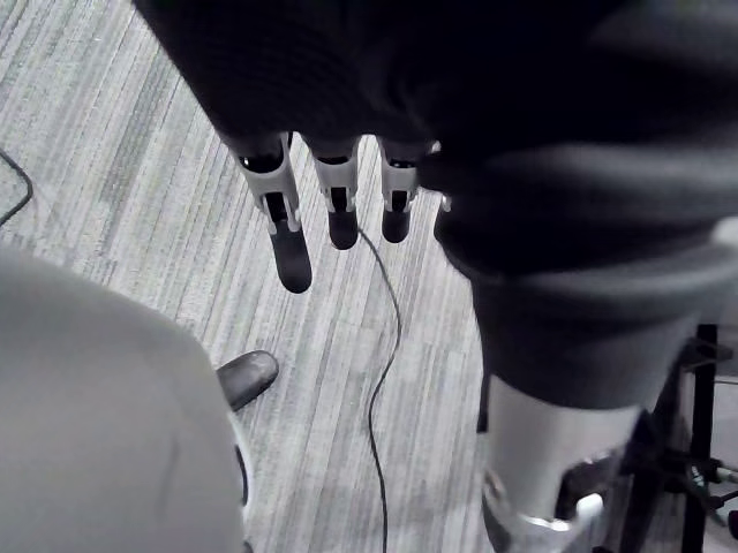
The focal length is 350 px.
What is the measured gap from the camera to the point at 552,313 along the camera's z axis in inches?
2.53

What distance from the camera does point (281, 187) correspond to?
13.4 cm

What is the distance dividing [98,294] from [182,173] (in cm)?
40.9

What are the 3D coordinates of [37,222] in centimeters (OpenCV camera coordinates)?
(-45.0, -8.9, 46.4)

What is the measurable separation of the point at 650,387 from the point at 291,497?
64.4cm

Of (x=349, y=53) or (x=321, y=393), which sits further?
(x=321, y=393)

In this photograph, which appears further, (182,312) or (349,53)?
(182,312)

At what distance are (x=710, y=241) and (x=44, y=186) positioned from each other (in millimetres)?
659

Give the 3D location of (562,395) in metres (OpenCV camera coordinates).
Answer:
(0.038, 0.022, 0.072)

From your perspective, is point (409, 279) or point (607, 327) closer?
point (607, 327)

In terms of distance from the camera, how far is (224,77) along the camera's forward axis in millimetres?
75

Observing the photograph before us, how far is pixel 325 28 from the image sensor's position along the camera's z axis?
61mm

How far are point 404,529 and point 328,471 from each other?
21.1 cm

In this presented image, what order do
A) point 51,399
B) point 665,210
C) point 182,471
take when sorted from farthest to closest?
point 182,471 → point 51,399 → point 665,210

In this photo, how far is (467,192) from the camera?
0.067m

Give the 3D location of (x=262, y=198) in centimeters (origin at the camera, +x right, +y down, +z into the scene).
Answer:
(-4.6, -3.6, 13.9)

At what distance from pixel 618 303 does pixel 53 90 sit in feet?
2.291

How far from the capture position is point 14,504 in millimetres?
126

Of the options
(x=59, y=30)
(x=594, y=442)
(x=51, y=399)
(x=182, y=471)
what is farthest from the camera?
(x=59, y=30)

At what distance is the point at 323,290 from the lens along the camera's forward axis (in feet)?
2.056

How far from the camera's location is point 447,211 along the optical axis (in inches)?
3.12

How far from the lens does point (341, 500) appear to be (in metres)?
0.628

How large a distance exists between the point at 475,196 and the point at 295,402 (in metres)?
0.592
